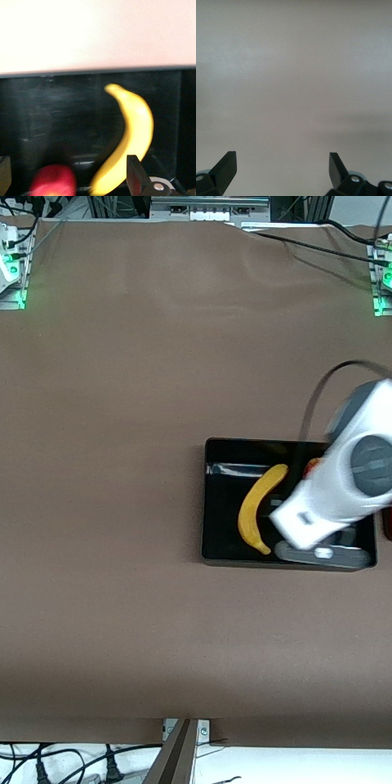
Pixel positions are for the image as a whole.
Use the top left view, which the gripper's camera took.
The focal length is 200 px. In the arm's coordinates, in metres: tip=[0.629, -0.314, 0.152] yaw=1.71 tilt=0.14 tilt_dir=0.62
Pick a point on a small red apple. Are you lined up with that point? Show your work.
Small red apple: at (53, 186)
Going straight down, the gripper lands at: (69, 102)
Error right in the image: about -0.029 m
Error up in the image: about -0.112 m
Image right, in the arm's axes = (cos(yaw), sin(yaw)) = (cos(1.71), sin(1.71)) = (-0.139, 0.990)
Image up, in the arm's axes = (-sin(yaw), cos(yaw)) = (-0.990, -0.139)
Move = error right * image right + error up * image up = -0.029 * (-0.139, 0.990) + (-0.112) * (-0.990, -0.139) = (0.115, -0.013) m
New position = tip + move = (0.629, -0.314) + (0.115, -0.013) = (0.744, -0.327) m
Length of the move = sqrt(0.115^2 + (-0.013)^2) = 0.116 m
Lined up (within 0.02 m)? 0.116 >= 0.02, so no
